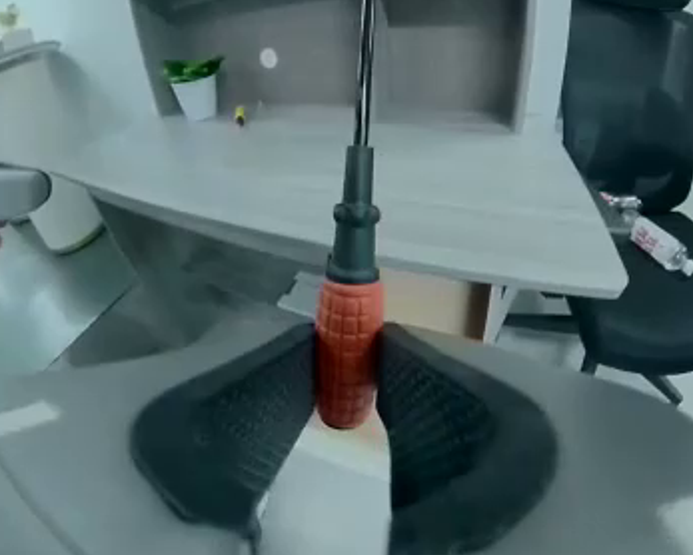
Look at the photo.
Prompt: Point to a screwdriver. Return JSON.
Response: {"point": [344, 326]}

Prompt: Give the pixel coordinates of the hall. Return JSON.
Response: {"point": null}

